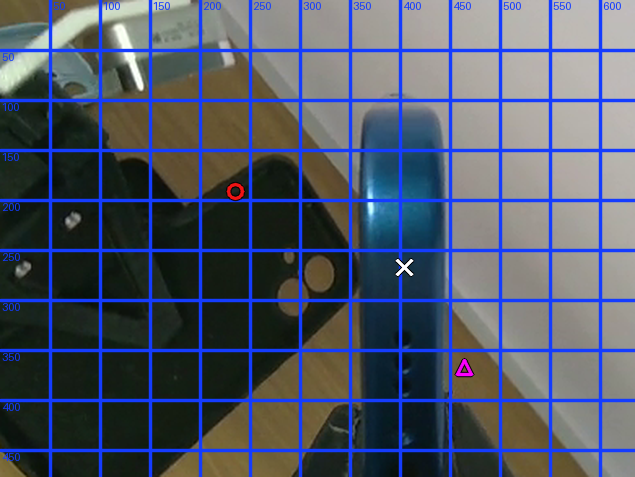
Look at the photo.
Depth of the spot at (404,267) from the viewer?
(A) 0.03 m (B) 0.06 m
B
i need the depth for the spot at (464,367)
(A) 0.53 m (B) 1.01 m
A
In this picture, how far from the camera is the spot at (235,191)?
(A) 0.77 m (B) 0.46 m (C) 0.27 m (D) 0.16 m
C
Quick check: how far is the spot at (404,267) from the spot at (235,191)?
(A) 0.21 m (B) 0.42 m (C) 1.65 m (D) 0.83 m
A
